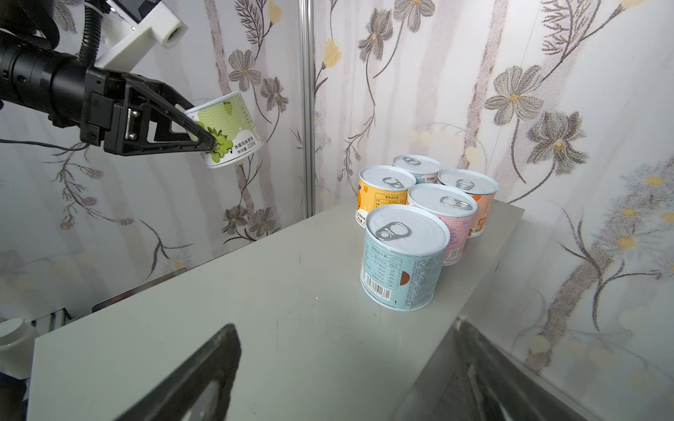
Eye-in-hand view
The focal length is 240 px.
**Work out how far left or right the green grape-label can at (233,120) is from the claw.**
Left by 12.4 cm.

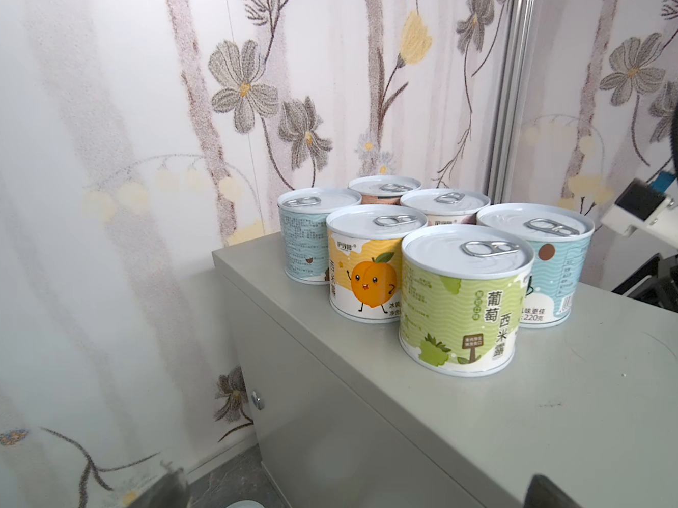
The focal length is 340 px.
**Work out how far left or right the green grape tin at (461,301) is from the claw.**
Right by 5.9 cm.

